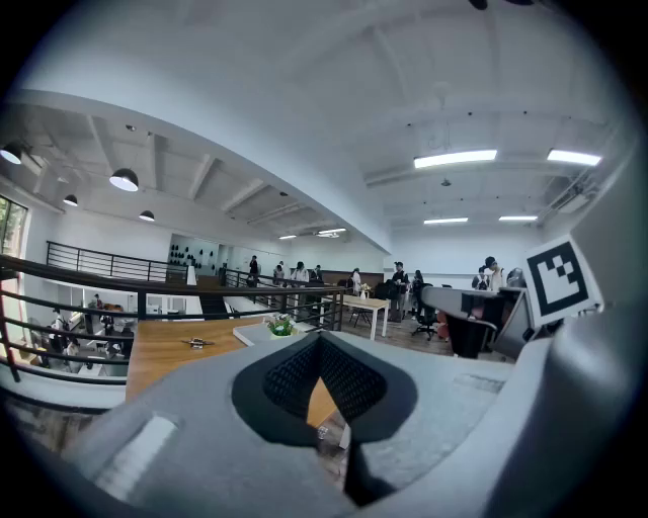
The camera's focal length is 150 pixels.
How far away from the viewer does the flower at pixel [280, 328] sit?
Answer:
Approx. 31.0 inches
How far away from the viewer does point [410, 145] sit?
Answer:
Approx. 92.1 inches
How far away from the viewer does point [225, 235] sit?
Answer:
Approx. 255.1 inches
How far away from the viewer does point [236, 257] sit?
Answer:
Approx. 266.4 inches
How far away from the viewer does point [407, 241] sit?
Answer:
Approx. 214.5 inches
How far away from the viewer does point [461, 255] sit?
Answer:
Approx. 167.9 inches
